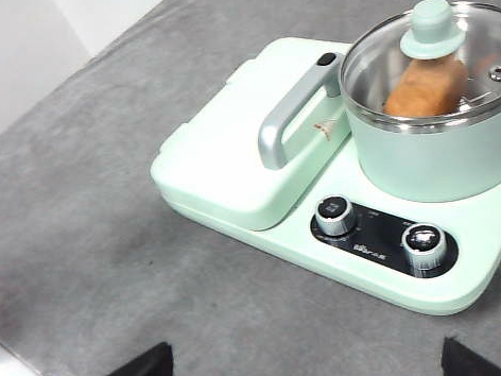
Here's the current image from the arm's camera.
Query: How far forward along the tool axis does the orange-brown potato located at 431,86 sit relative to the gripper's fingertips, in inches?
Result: 12 inches.
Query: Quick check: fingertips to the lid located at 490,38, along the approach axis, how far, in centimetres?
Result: 33 centimetres.
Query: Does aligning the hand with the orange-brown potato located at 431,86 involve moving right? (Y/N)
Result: Y.
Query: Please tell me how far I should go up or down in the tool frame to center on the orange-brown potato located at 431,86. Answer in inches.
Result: Up by 2 inches.
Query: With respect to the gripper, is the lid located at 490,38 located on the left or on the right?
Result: Right.
